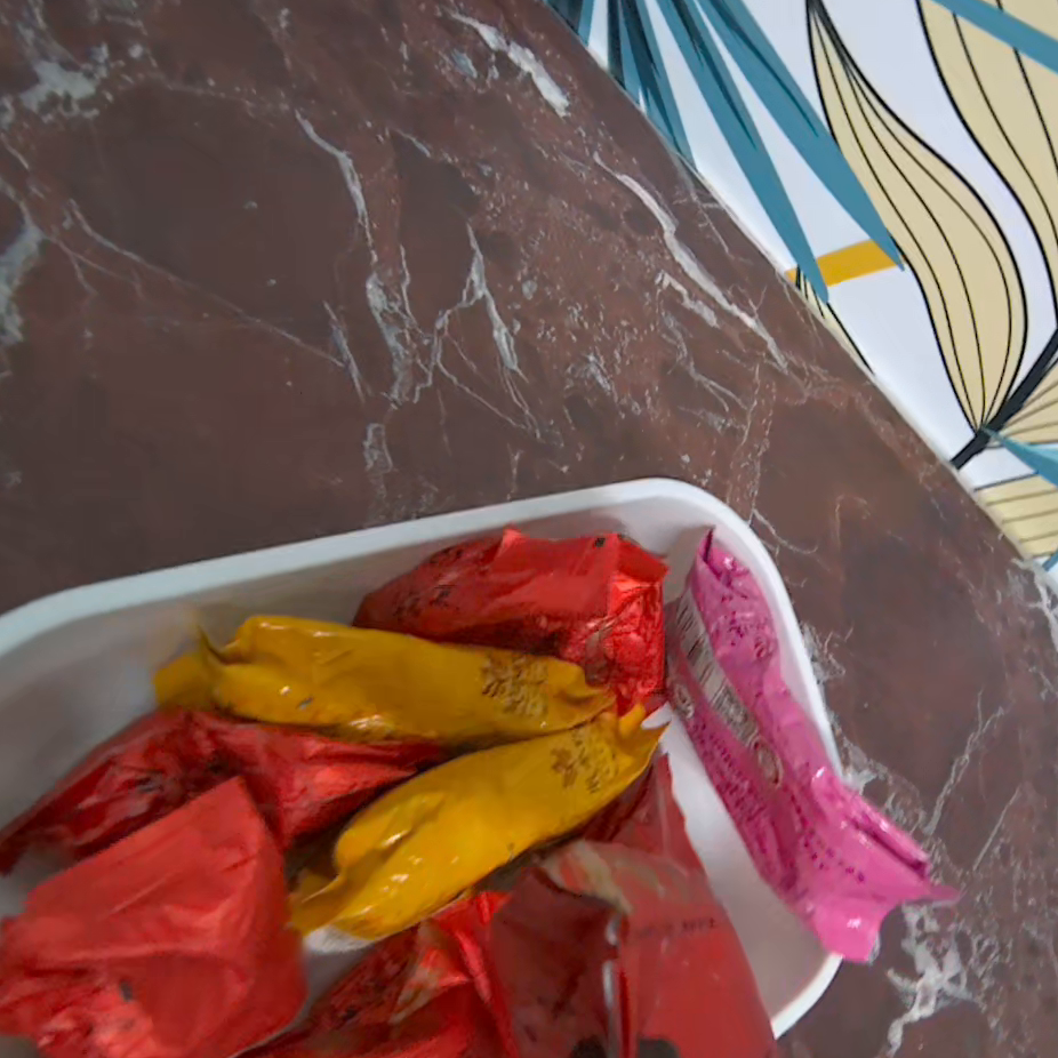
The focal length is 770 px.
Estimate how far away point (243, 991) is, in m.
0.16
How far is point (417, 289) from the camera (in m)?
0.28
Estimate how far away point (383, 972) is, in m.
0.22
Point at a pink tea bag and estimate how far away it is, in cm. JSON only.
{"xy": [839, 859], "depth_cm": 22.1}
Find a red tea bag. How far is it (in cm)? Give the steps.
Pixel: (145, 964)
Edge pixels: (16, 1036), (284, 888)
Apparent size = √((284 - 16)² + (1036 - 888)²) = 306 px
Real size ≈ 5.7 cm
Depth = focal length · real size / apparent size = 770 · 5.7 / 306 = 14.3 cm
